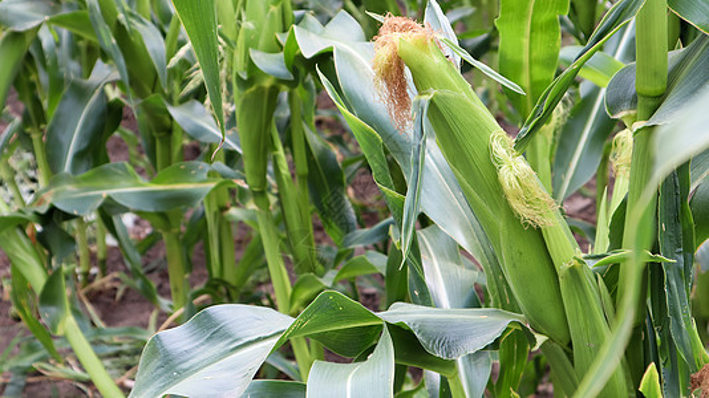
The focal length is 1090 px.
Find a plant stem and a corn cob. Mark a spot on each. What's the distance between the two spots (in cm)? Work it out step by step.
Plant stem: pixel (279, 276), depth ≈ 122.1 cm
Corn cob: pixel (475, 167), depth ≈ 74.6 cm
Offset in the image plane ≈ 20.0 cm
Depth offset = 122.1 − 74.6 = 47.5 cm
Straight-line distance = √(offset in the image plane² + depth offset²) = √(20.0² + 47.5²) = 51.5 cm
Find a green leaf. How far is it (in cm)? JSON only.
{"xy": [400, 145], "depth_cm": 86.1}
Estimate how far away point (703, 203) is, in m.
0.820
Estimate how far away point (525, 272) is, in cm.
76.3
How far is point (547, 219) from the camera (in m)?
0.750
